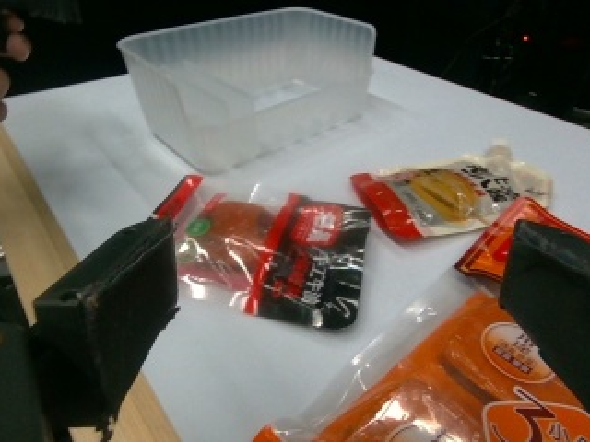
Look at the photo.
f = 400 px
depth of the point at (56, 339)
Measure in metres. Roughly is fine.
About 0.06 metres.
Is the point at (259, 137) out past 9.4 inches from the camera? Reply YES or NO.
YES.
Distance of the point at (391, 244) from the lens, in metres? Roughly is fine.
About 0.29 metres.
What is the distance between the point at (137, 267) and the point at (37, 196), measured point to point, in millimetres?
About 337 millimetres.
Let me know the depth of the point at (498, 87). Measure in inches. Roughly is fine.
About 71 inches.
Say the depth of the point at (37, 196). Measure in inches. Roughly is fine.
About 13 inches.
